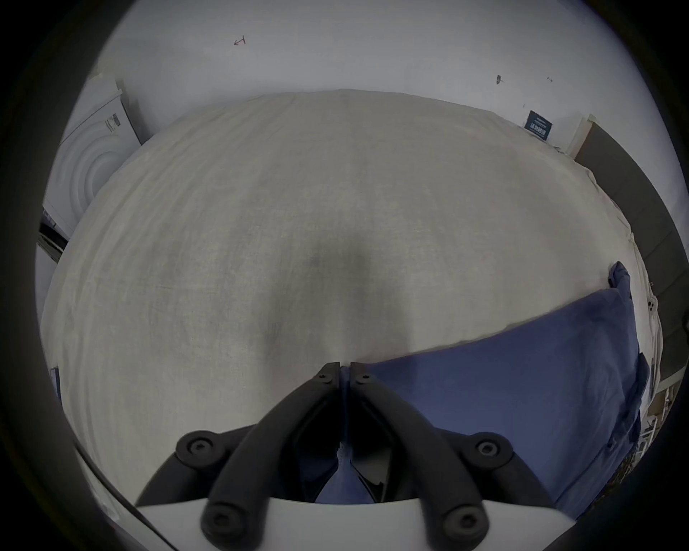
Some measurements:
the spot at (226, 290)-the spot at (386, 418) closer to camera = the spot at (386, 418)
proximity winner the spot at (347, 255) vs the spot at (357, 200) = the spot at (347, 255)
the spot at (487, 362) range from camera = 11.4 cm
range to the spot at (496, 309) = 13.3 cm
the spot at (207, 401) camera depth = 10.1 cm
